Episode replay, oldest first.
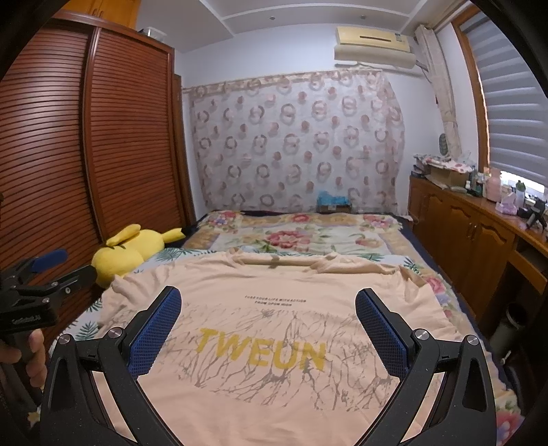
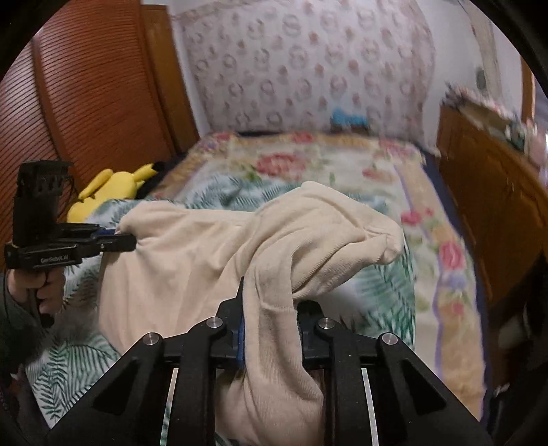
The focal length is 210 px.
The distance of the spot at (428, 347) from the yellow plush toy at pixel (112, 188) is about 1.160 metres.
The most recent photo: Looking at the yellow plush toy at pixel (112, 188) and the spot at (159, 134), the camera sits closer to the yellow plush toy at pixel (112, 188).
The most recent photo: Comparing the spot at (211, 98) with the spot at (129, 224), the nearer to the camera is the spot at (129, 224).
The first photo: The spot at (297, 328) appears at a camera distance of 0.284 metres.
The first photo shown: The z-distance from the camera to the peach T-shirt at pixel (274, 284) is 0.393 metres.
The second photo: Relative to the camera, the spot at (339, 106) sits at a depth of 1.561 metres.
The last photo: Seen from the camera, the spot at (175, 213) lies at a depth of 0.192 metres.
